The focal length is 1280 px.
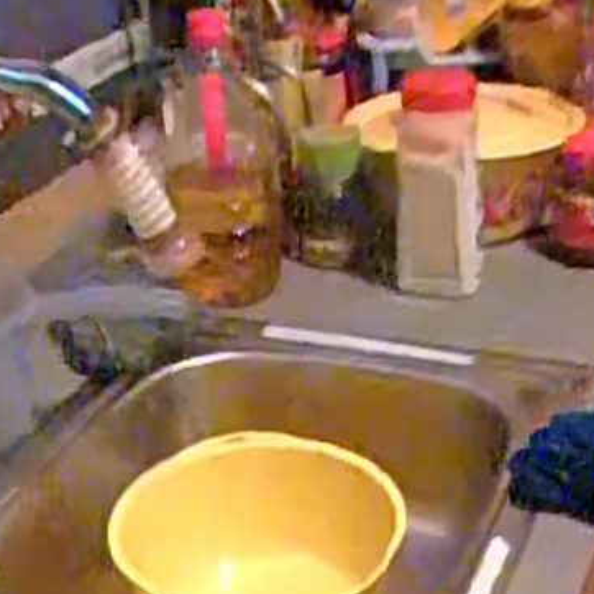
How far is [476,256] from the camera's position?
45.14 inches

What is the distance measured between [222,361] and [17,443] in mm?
177

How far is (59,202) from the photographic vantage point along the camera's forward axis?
3.334ft

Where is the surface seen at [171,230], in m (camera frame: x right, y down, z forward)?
(-0.103, -0.054, 1.054)

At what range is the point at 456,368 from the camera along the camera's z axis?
1.05 m

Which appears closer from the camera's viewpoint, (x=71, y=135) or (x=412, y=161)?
(x=71, y=135)

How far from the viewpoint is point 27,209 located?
101.2 centimetres

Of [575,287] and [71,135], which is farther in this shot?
[575,287]

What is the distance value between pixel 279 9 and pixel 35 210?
0.30 metres

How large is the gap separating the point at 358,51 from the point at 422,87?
12.3 centimetres

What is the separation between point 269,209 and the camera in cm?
107.7

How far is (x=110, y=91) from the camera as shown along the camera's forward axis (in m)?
1.17

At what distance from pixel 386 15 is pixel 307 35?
92mm

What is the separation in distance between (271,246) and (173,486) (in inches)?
8.90

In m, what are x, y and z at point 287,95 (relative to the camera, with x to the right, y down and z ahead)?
(-0.009, -0.192, 1.236)

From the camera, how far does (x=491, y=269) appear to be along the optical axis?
111.3cm

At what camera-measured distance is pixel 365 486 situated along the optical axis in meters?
1.05

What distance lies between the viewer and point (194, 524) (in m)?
1.05

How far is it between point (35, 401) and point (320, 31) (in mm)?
469

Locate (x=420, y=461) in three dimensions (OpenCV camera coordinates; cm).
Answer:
(10.6, 14.2, 110.2)
